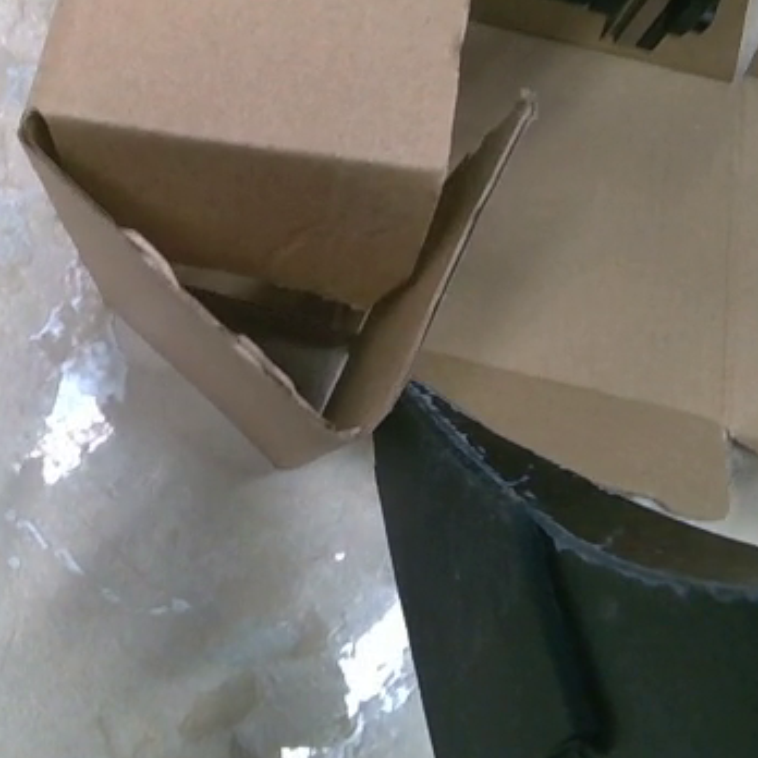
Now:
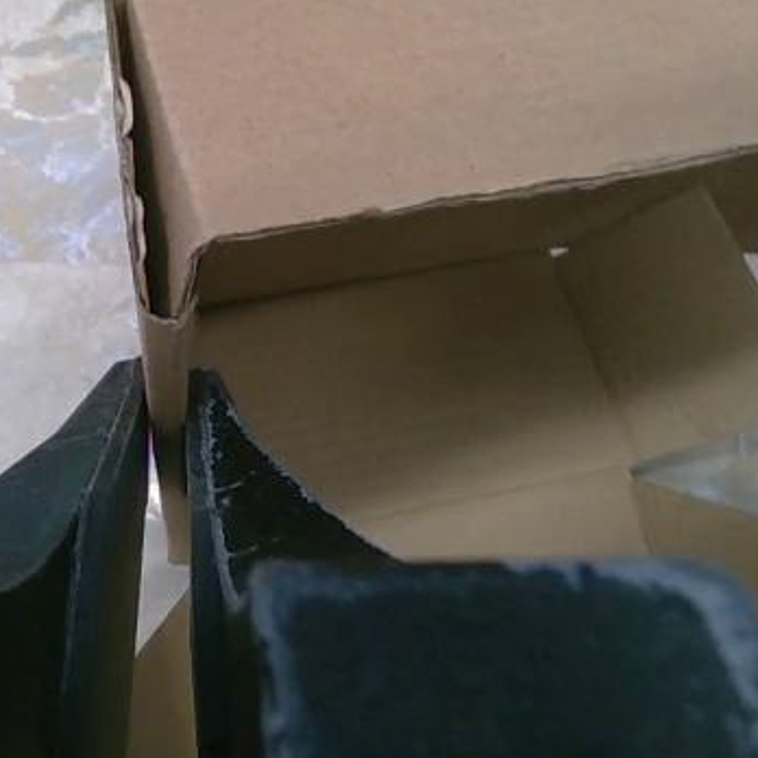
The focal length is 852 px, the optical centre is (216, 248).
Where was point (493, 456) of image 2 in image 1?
hidden
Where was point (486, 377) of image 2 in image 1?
hidden
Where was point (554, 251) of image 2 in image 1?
out of view
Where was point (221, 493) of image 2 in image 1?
on the gripper
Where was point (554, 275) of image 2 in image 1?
hidden
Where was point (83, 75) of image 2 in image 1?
out of view
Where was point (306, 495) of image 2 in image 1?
on the gripper
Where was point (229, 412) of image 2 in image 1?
on the gripper
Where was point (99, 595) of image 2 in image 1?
on the gripper
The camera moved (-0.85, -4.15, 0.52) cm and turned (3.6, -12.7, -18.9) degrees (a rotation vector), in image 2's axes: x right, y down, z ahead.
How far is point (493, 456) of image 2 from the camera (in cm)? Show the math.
In image 1: hidden, so can't triangulate
Depth ≈ 19.4 cm
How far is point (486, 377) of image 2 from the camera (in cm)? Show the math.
In image 1: hidden, so can't triangulate
Depth ≈ 20.1 cm
